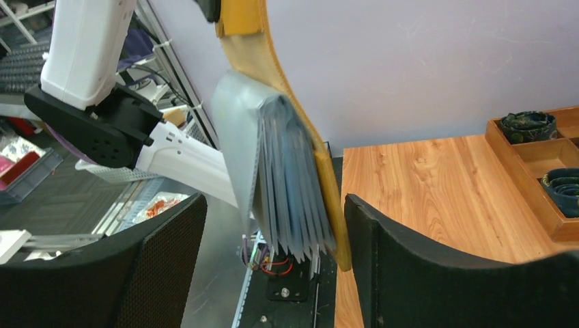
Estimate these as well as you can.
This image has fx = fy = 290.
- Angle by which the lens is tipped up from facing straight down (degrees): 52
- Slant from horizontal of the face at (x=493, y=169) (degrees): 0
